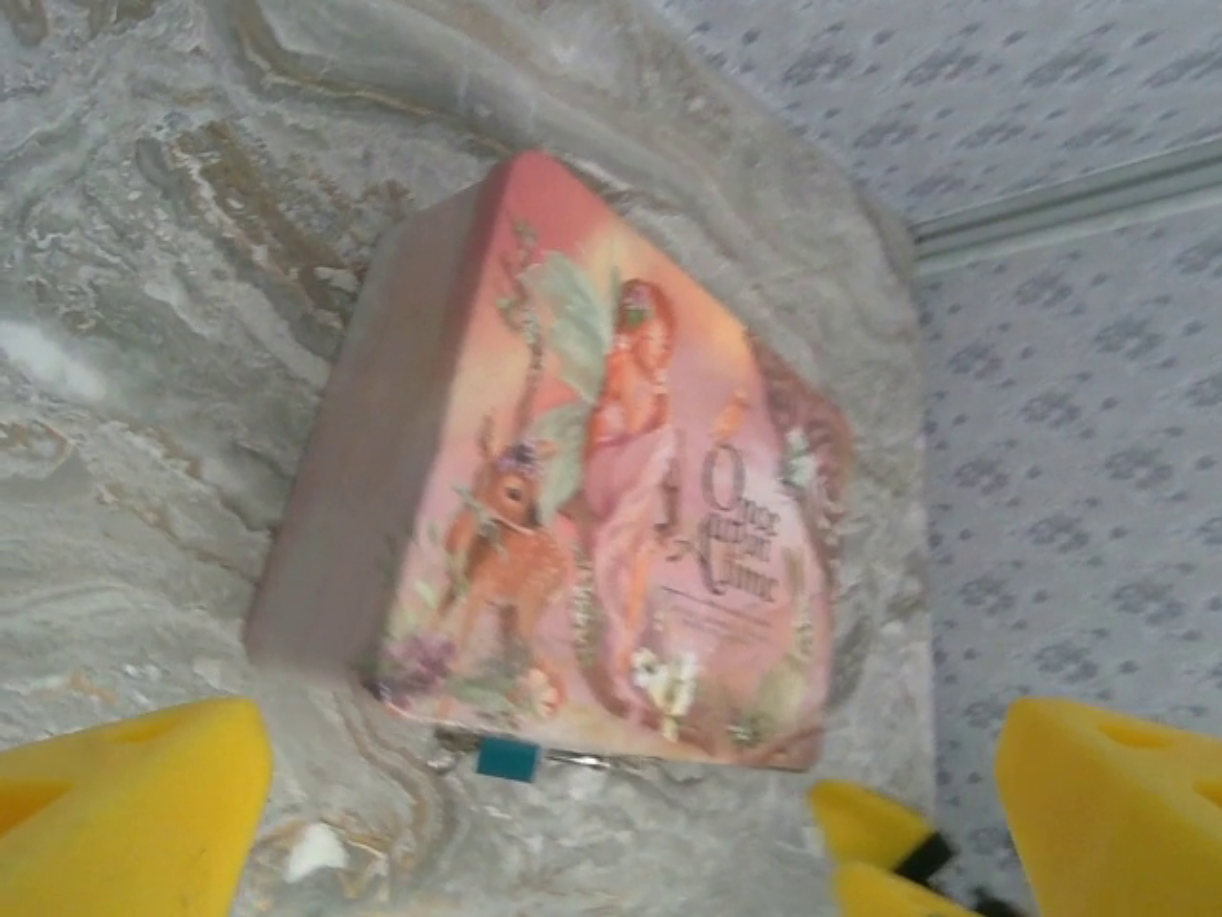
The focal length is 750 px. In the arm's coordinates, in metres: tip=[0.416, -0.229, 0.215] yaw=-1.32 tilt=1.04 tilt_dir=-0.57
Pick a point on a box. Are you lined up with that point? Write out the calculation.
Box: at (566, 505)
Where the gripper would land if lowered vertically: (106, 650)
Error right in the image ≈ 0.096 m
Error up in the image ≈ 0.044 m
Image right, in the arm's axes = (cos(yaw), sin(yaw)) = (cos(-1.32), sin(-1.32)) = (0.248, -0.969)
Image up, in the arm's axes = (-sin(yaw), cos(yaw)) = (0.969, 0.248)
Move = error right × image right + error up × image up = 0.096 × (0.248, -0.969) + 0.044 × (0.969, 0.248) = (0.066, -0.082) m
New position = tip + move = (0.416, -0.229) + (0.066, -0.082) = (0.482, -0.311) m
Distance to move = √(0.066² + (-0.082)²) = 0.105 m
Lined up (within 0.02 m)? 0.105 ≥ 0.02, so no
